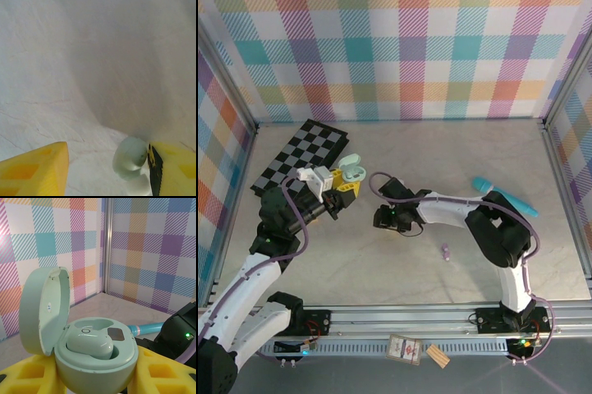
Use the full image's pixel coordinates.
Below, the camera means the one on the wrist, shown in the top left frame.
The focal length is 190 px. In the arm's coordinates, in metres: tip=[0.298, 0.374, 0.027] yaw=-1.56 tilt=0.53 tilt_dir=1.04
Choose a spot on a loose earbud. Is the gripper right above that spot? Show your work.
Loose earbud: pixel (130, 159)
Where the gripper would land: (118, 140)
Error right in the picture ≈ 0.010 m
Error up in the picture ≈ -0.005 m
Picture right, in the arm's axes = (cos(yaw), sin(yaw)) = (cos(-1.56), sin(-1.56)) = (0.011, -1.000)
Picture up, in the arm's axes = (-sin(yaw), cos(yaw)) = (1.000, 0.011)
Move = error right × picture right + error up × picture up = 0.010 × (0.011, -1.000) + (-0.005) × (1.000, 0.011) = (-0.005, -0.010) m
Goal = tip + move = (0.298, 0.374) + (-0.005, -0.010) = (0.293, 0.364) m
Length of the move = √((-0.005)² + (-0.010)²) = 0.011 m
Lined up (within 0.02 m)? 0.011 < 0.02, so yes
